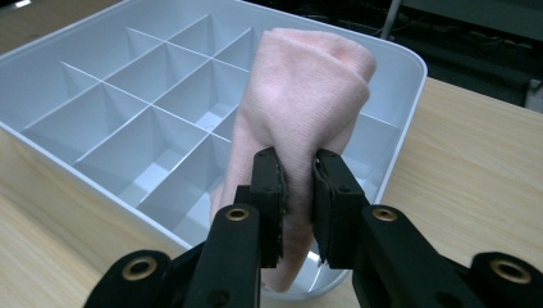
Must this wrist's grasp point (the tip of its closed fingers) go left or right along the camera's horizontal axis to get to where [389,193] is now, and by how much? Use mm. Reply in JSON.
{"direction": "right", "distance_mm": 96}

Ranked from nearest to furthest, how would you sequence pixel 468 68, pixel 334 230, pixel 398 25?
pixel 334 230 → pixel 468 68 → pixel 398 25

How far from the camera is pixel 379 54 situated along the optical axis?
26.3cm

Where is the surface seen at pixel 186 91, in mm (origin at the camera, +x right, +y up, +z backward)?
(-78, 58, -258)

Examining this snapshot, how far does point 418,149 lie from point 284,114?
238 mm

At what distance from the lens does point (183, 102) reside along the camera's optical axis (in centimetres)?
26.1

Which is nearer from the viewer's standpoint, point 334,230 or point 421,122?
point 334,230

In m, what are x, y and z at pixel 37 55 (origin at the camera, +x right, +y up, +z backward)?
(-0.208, 0.089, -0.247)

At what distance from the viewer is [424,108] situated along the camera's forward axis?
31.3 centimetres

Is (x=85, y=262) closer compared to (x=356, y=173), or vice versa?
(x=85, y=262)

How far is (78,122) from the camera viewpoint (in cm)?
24.1

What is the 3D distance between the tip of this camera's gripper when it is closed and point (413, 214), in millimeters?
167

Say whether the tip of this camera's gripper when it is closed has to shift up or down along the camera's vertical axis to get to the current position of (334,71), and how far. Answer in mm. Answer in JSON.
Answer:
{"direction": "up", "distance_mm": 32}

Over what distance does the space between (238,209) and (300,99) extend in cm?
3.9

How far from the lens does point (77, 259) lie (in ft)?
0.674

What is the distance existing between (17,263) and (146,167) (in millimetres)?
112

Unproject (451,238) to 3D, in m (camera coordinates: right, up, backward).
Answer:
(0.144, -0.066, -0.219)

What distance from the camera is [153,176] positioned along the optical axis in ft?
0.820

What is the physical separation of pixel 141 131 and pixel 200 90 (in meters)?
0.074

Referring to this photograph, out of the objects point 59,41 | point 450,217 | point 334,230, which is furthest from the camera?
point 59,41

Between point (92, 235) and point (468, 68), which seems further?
point (468, 68)

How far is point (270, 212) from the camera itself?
0.072m

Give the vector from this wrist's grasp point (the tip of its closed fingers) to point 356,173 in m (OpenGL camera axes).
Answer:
(0.071, -0.009, -0.144)

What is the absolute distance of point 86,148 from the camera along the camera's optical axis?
259mm

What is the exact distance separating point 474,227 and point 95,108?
340 mm

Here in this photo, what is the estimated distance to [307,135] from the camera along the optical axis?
86 millimetres
